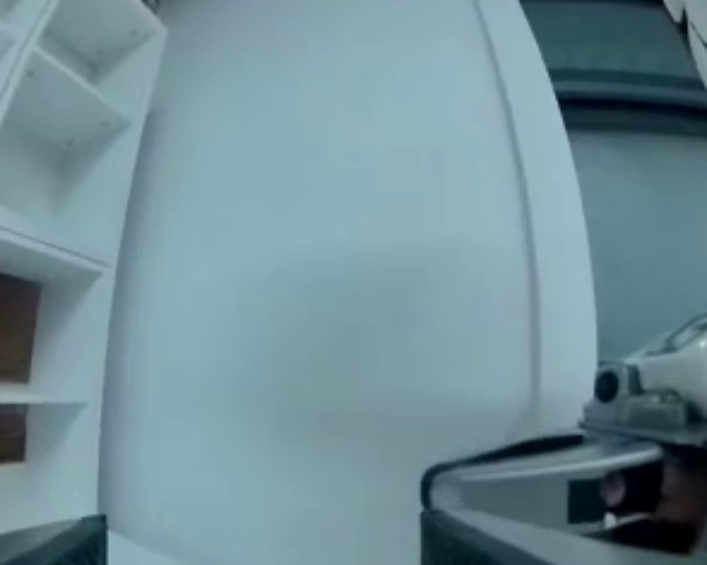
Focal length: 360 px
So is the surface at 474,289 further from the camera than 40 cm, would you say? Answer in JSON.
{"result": true}
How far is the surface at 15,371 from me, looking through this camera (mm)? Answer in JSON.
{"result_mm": 622}
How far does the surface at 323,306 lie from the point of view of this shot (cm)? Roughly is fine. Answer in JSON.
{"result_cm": 71}
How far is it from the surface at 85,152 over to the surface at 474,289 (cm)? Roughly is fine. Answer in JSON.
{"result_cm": 92}
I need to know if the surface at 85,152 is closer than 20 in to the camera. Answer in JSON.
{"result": false}
